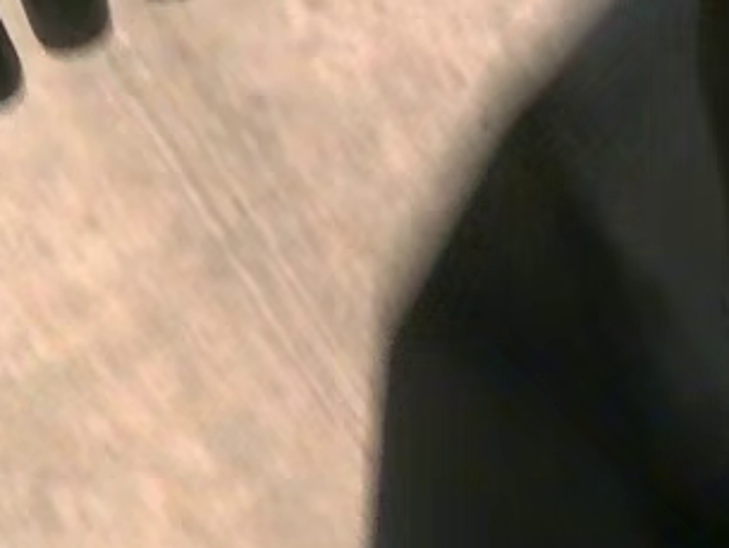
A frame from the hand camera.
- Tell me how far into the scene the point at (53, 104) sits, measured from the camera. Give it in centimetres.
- ~49.4 centimetres
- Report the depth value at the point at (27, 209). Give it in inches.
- ~19.0 inches
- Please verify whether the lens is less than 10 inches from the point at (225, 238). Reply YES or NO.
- NO
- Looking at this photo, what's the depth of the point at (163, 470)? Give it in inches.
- ~19.4 inches
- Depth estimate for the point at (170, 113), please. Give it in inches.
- ~20.2 inches
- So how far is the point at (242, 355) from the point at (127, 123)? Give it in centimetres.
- ~14.0 centimetres
